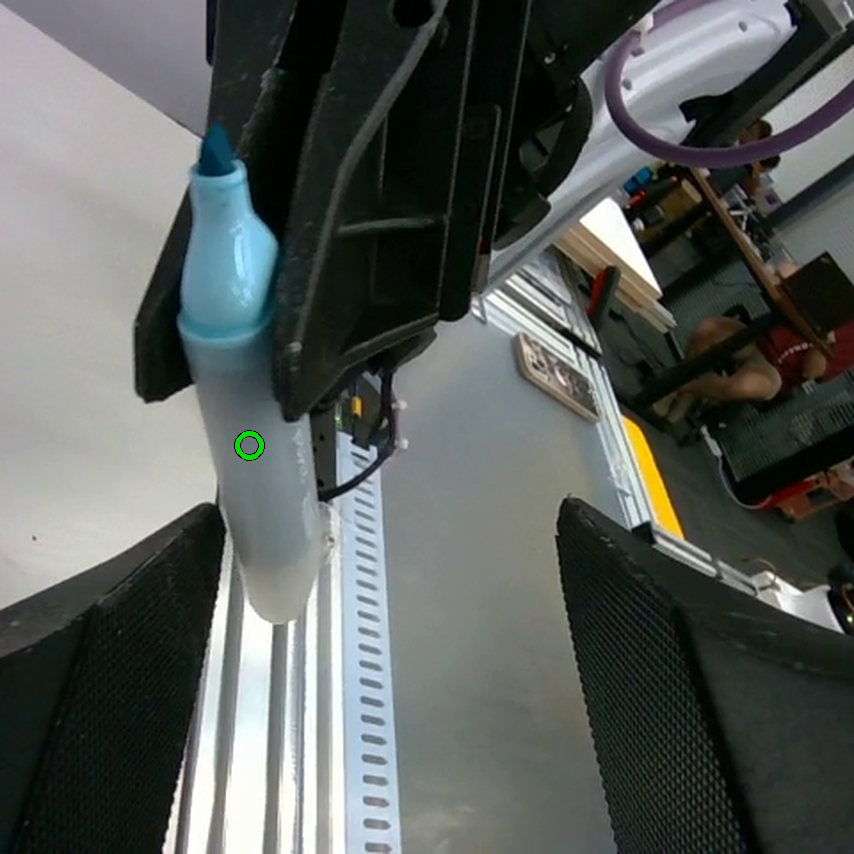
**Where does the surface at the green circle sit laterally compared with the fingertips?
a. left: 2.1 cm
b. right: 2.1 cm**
a. left: 2.1 cm

